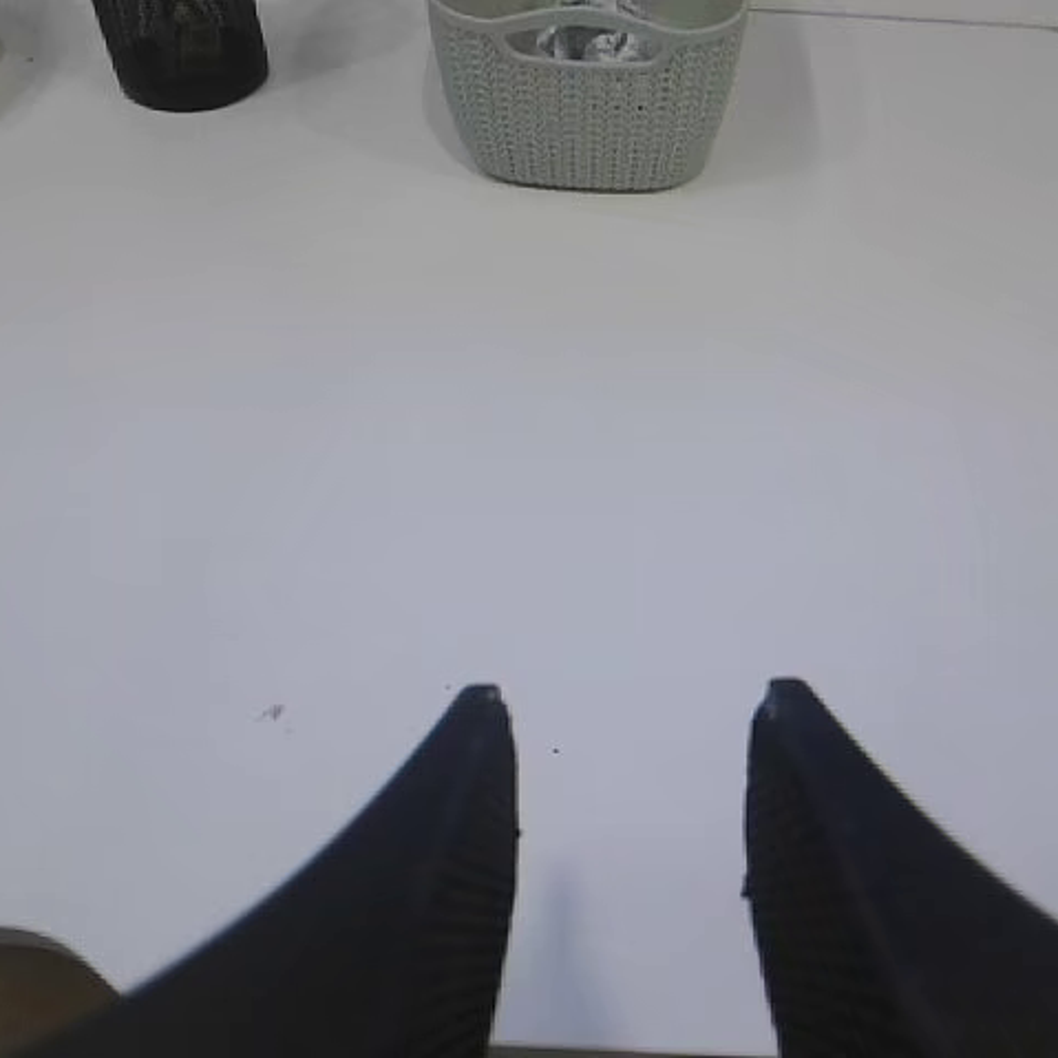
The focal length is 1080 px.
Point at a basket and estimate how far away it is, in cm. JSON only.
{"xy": [562, 124], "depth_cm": 51.3}
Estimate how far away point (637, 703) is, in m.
0.368
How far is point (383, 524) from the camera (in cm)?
41.2
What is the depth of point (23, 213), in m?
0.520
